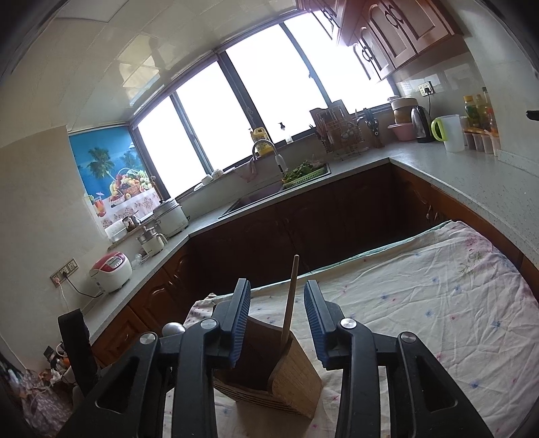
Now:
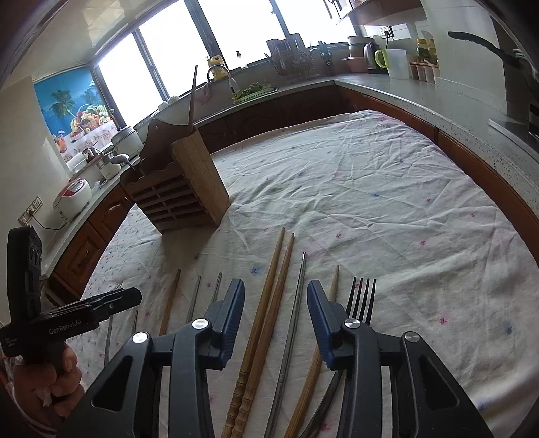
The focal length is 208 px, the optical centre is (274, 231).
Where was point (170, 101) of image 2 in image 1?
[215, 175]
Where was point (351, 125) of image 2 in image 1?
[441, 254]
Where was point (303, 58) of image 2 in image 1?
[350, 130]
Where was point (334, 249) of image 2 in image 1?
out of view
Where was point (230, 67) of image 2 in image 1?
[274, 141]
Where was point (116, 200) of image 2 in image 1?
[159, 284]
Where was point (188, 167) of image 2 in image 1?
[289, 392]
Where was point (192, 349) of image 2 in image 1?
on the gripper
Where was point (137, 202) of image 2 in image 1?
hidden
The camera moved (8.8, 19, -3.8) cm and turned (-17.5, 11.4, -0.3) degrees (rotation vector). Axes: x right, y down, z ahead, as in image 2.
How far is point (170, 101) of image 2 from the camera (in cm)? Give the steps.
In image 1: (215, 175)
Lens distortion: too large to triangulate
Estimated depth ≈ 151.0 cm
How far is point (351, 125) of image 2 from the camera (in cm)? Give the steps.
In image 1: (441, 254)
Lens distortion: too large to triangulate
Estimated depth ≈ 41.7 cm
